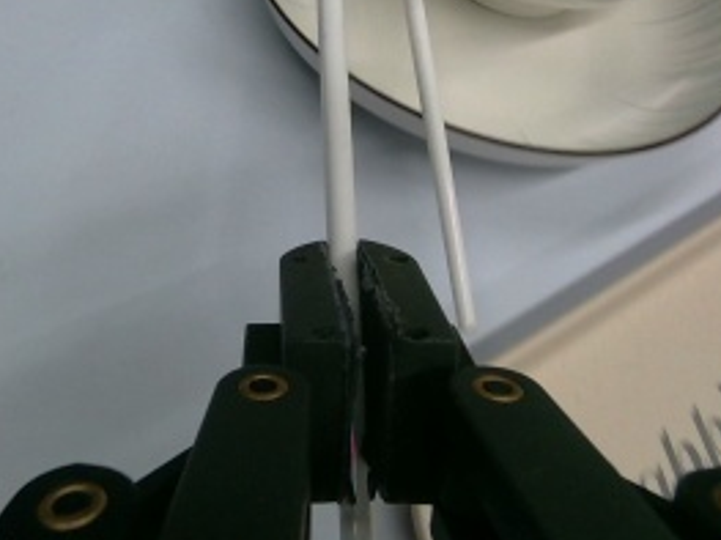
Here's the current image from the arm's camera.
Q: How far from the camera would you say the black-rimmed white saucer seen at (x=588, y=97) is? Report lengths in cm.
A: 22 centimetres.
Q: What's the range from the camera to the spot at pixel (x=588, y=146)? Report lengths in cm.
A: 20 centimetres.
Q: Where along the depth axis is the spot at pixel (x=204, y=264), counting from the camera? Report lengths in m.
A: 0.17 metres.
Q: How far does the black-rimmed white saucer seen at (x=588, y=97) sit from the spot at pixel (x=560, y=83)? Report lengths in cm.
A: 1 centimetre.
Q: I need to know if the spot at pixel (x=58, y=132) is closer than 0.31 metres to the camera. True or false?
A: True.
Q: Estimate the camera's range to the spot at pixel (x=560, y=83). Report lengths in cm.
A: 22 centimetres.
